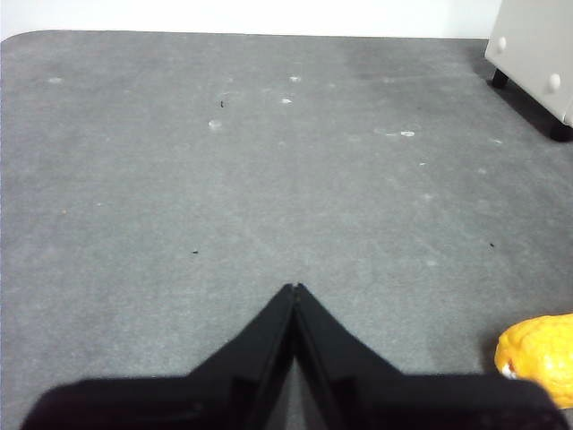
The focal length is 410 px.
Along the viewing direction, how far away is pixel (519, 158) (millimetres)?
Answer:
405
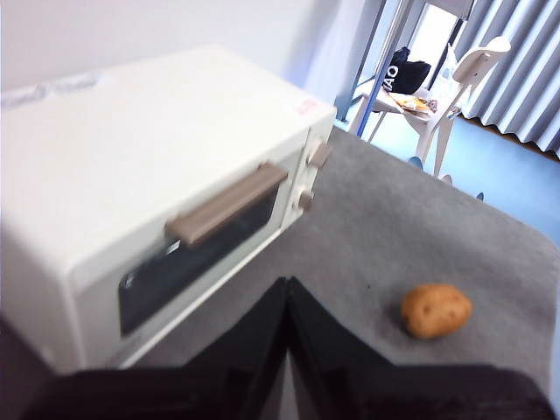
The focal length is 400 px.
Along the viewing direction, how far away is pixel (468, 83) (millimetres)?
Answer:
1610
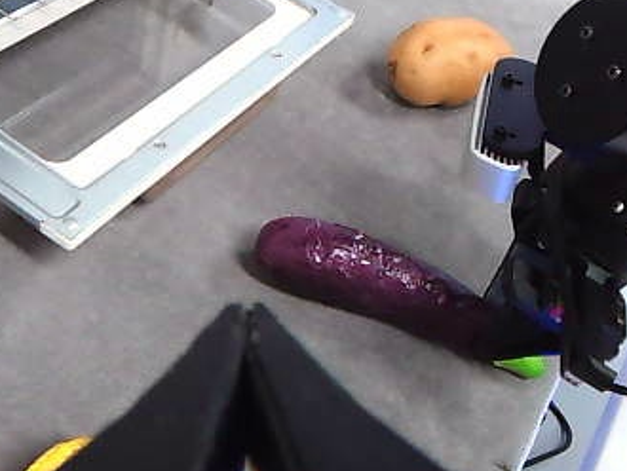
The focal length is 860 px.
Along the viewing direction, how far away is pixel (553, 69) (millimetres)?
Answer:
364
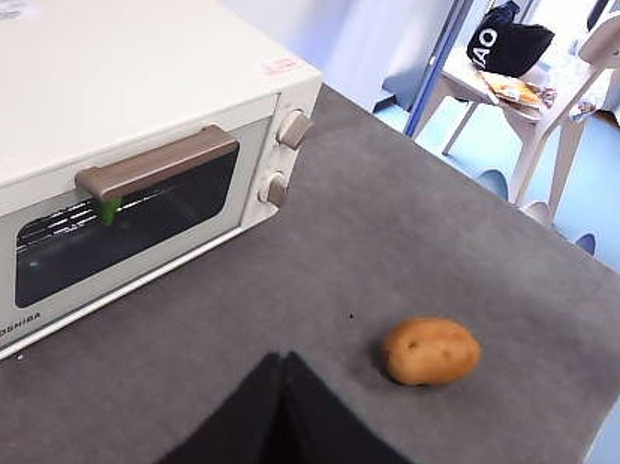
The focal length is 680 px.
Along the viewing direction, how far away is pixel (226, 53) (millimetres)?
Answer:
606
